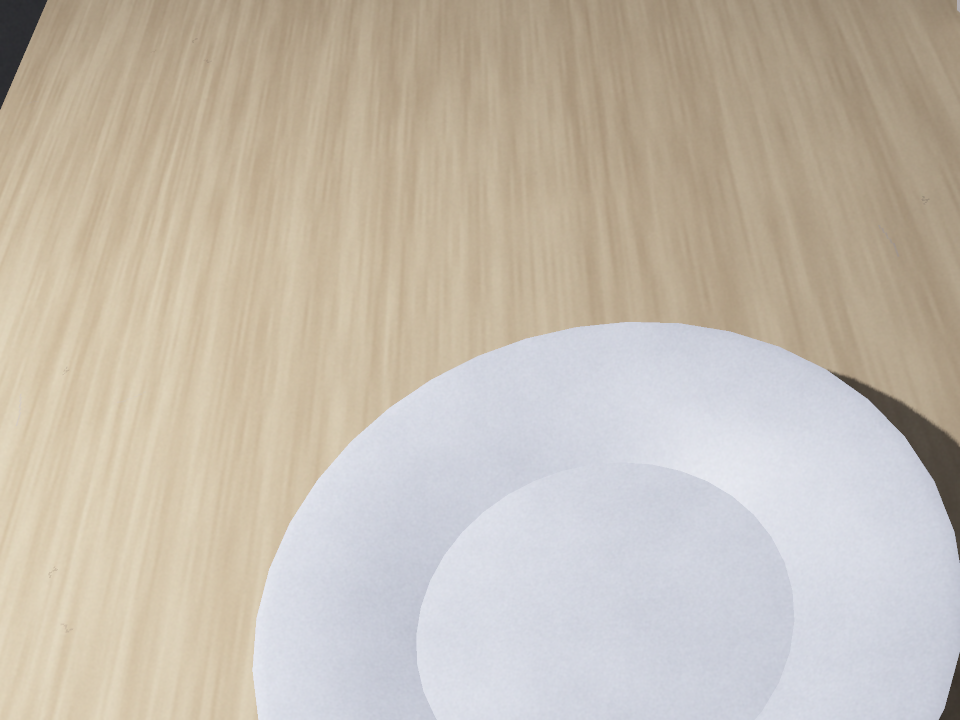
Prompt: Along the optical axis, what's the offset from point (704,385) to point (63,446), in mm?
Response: 63 millimeters

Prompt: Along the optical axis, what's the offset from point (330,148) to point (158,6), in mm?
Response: 104 millimeters

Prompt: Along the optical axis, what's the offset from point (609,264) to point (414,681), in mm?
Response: -80 millimeters

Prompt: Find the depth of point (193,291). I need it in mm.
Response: 394 millimeters

